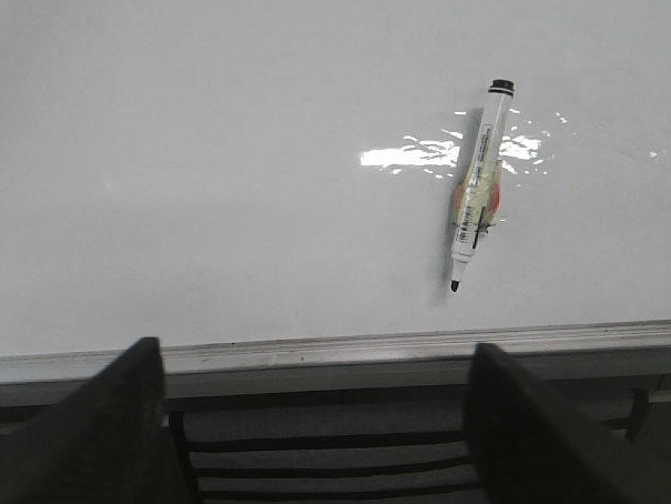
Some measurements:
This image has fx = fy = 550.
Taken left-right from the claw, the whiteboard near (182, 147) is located 88 mm to the left.
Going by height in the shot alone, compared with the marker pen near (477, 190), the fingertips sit lower.
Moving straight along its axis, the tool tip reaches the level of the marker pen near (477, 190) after 235 mm.
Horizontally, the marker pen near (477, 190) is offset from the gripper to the right.
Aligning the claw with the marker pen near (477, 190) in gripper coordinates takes 106 mm to the right and 31 mm down.
